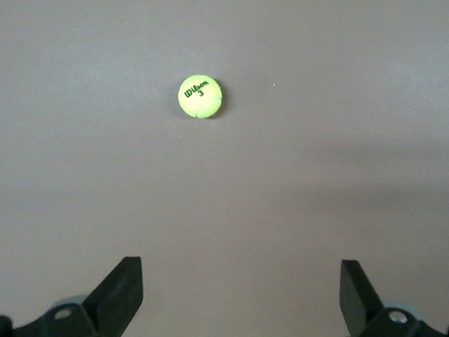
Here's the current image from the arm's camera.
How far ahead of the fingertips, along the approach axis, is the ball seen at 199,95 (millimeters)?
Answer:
361 millimeters
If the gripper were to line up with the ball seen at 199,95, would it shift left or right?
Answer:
left
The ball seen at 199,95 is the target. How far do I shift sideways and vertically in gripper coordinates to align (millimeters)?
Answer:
87 millimeters to the left / 116 millimeters up
